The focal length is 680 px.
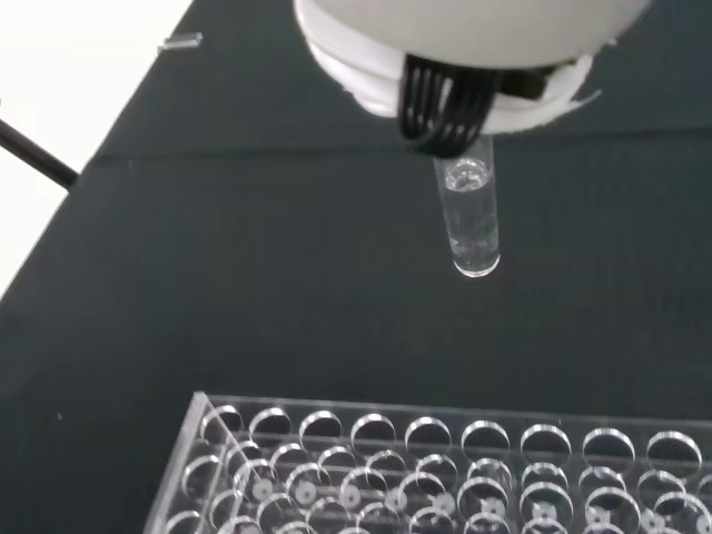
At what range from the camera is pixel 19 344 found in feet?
1.524

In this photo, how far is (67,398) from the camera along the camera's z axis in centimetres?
42.6

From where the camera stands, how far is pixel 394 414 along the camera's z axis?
1.032 ft

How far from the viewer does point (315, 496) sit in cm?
33.0

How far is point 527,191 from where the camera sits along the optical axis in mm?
476

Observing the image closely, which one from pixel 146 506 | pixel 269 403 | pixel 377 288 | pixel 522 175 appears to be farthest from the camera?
pixel 522 175

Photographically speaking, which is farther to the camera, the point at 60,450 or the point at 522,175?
the point at 522,175

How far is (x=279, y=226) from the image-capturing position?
0.498 metres

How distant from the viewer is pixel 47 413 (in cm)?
42.2

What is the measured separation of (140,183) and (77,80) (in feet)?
0.578

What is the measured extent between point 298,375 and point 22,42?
423mm

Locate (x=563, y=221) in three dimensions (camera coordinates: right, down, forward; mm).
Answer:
(135, -31, 451)

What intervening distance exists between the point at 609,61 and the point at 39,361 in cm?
48.6

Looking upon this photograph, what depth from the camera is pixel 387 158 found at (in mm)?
527

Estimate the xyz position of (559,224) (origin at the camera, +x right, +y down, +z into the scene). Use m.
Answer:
(0.132, -0.029, 0.450)

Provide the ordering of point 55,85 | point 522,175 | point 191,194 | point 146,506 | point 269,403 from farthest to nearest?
point 55,85 > point 191,194 > point 522,175 > point 146,506 > point 269,403

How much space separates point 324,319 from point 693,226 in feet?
0.784

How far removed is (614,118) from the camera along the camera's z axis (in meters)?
0.511

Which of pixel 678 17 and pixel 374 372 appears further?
pixel 678 17

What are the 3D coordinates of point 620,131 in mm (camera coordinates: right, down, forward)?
(190, -100, 499)

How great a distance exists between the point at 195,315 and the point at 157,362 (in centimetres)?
4.0

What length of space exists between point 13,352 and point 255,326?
16.7cm

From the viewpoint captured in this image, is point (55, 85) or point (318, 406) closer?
point (318, 406)
